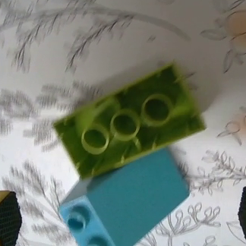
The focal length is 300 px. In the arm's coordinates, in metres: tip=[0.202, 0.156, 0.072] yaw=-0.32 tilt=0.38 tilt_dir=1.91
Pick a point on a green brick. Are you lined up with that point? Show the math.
Green brick: pixel (127, 121)
Going straight down, the gripper lands at: (149, 157)
Error right in the picture: about -0.010 m
Error up in the picture: about 0.015 m
Picture right, in the arm's axes = (cos(yaw), sin(yaw)) = (cos(-0.32), sin(-0.32)) = (0.949, -0.315)
Picture up, in the arm's axes = (-sin(yaw), cos(yaw)) = (0.315, 0.949)
Move = error right * picture right + error up * picture up = -0.010 * (0.949, -0.315) + 0.015 * (0.315, 0.949) = (-0.005, 0.017) m
Goal = tip + move = (0.202, 0.156) + (-0.005, 0.017) = (0.197, 0.173) m
Distance to move = sqrt((-0.005)^2 + 0.017^2) = 0.018 m
Lined up (within 0.02 m)? 0.018 < 0.02, so yes
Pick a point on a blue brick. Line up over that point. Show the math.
Blue brick: pixel (124, 208)
Going straight down, the gripper lands at: (149, 157)
Error right in the picture: about -0.010 m
Error up in the picture: about -0.021 m
Picture right, in the arm's axes = (cos(yaw), sin(yaw)) = (cos(-0.32), sin(-0.32)) = (0.949, -0.315)
Picture up, in the arm's axes = (-sin(yaw), cos(yaw)) = (0.315, 0.949)
Move = error right * picture right + error up * picture up = -0.010 * (0.949, -0.315) + (-0.021) * (0.315, 0.949) = (-0.016, -0.017) m
Goal = tip + move = (0.202, 0.156) + (-0.016, -0.017) = (0.186, 0.139) m
Distance to move = sqrt((-0.016)^2 + (-0.017)^2) = 0.023 m
Lined up to begin with (within 0.02 m)? 0.023 >= 0.02, so no
